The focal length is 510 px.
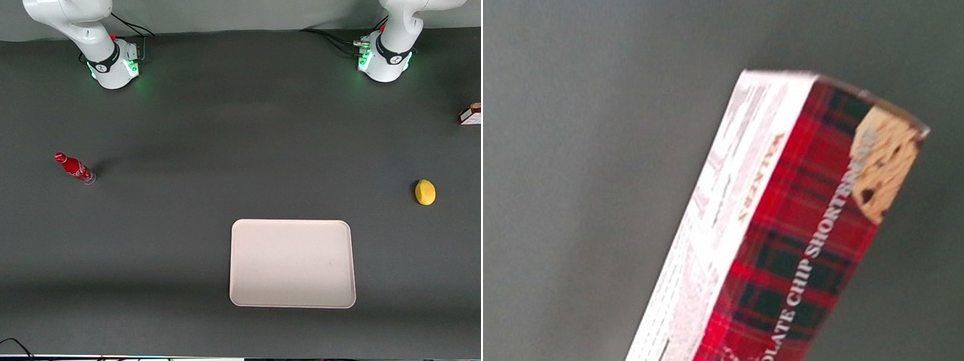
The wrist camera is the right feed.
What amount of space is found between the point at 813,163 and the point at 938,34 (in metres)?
0.149

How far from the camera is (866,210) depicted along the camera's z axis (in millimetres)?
138

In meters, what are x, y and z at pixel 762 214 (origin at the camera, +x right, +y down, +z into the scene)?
(0.010, 0.009, 0.138)

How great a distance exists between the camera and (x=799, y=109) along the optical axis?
136 mm

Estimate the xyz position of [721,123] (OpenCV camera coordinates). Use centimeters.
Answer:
(-0.1, -2.4, 22.6)

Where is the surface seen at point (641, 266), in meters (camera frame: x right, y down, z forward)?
(-0.038, 0.040, 0.233)

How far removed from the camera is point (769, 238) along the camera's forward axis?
137 millimetres

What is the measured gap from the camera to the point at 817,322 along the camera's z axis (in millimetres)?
143

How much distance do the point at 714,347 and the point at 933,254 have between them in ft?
0.580

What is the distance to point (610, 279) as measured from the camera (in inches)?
9.08

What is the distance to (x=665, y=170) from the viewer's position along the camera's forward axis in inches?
8.87

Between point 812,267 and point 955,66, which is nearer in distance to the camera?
point 812,267

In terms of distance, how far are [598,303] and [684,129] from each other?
90 millimetres

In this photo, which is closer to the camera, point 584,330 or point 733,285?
point 733,285

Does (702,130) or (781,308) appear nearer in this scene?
(781,308)

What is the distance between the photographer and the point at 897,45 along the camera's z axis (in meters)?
0.244

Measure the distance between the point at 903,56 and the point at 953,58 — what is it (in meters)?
0.025

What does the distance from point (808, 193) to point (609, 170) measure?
0.112 metres

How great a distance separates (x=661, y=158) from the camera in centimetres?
22.4

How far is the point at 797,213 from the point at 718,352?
4.6 cm

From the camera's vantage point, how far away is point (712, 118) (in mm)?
225
